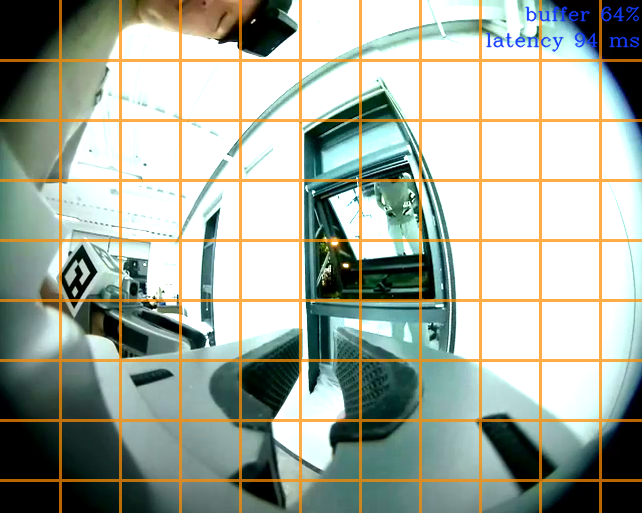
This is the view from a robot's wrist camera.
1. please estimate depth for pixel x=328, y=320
102.4 cm.
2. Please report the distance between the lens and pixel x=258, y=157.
150.3 cm.
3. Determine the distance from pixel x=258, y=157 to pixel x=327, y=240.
131.5 cm.
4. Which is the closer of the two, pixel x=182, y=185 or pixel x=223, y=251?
Pixel x=223, y=251.
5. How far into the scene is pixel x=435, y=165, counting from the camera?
53.2 cm.
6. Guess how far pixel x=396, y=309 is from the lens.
63.4 cm.
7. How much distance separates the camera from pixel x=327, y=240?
112.1 cm.
